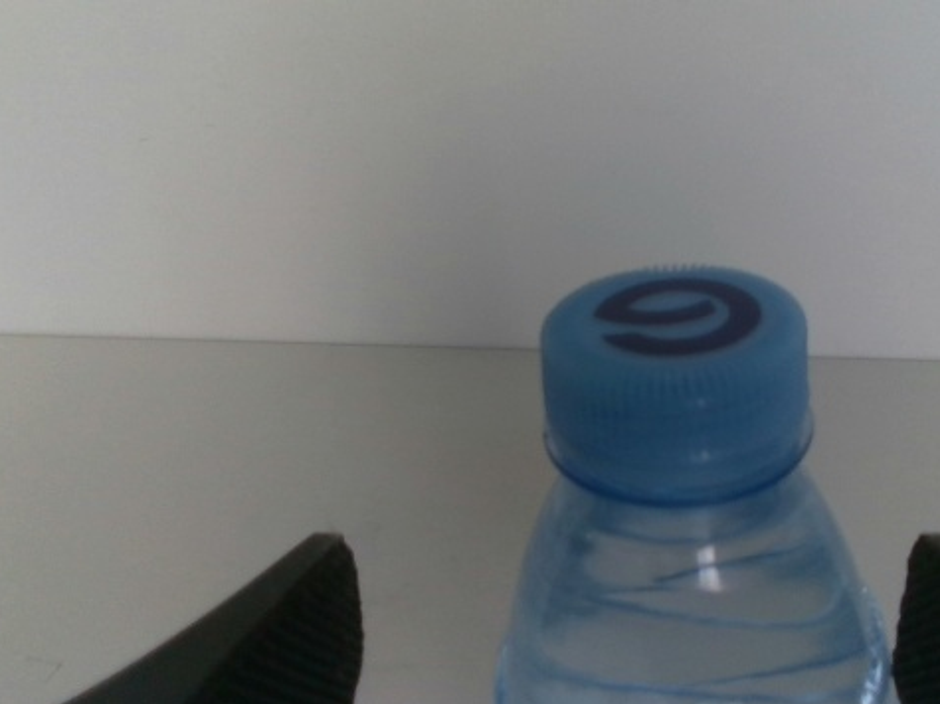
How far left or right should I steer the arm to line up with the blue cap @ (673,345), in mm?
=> Right by 33 millimeters
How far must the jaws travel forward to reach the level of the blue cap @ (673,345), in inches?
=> 11.1 inches
